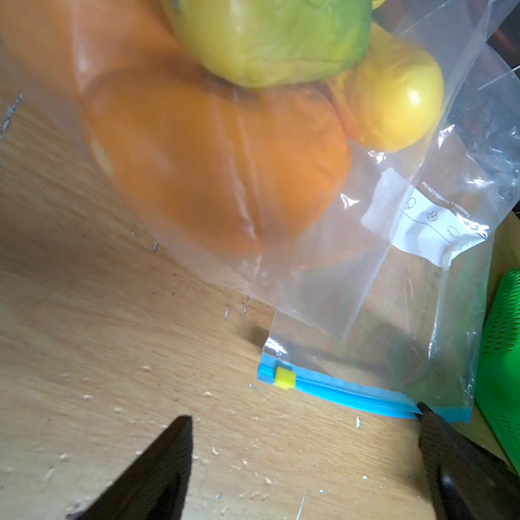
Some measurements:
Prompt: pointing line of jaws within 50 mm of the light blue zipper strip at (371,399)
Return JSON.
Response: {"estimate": false}

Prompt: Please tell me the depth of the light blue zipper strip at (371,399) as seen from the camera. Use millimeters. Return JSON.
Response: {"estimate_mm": 228}

